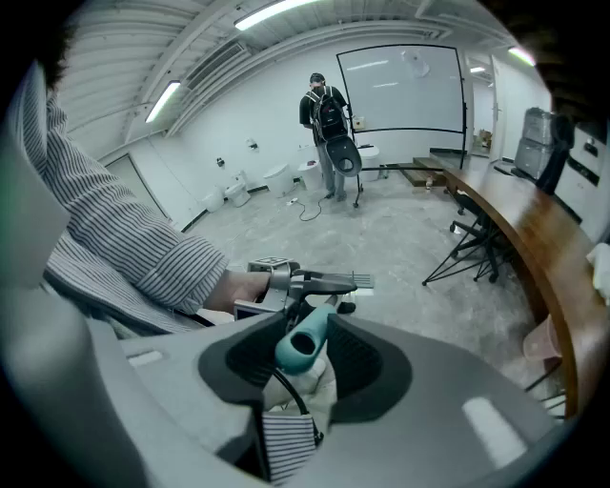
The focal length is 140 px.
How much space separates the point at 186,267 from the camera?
0.151m

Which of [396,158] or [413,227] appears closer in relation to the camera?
[413,227]

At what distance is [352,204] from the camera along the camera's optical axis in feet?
6.025

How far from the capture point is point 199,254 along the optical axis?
171 millimetres

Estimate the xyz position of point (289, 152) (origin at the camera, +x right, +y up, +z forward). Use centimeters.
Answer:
(-35.1, 191.2, 276.9)

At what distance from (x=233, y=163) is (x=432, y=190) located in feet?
13.582

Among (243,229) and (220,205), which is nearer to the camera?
(243,229)

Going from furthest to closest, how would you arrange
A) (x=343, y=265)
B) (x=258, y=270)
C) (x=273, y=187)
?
(x=273, y=187), (x=343, y=265), (x=258, y=270)

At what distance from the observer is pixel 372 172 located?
2.167 m

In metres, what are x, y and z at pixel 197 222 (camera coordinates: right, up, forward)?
(-2.993, 0.555, 3.427)

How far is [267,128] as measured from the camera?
249.7 cm

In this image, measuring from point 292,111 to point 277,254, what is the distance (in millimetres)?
2798

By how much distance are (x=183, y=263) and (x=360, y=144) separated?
3.186m

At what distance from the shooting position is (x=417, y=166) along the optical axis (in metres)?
2.105

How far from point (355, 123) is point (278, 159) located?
6.893 ft

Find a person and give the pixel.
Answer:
(307, 111)

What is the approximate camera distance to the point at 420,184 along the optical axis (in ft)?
5.645

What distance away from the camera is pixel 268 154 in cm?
286.8
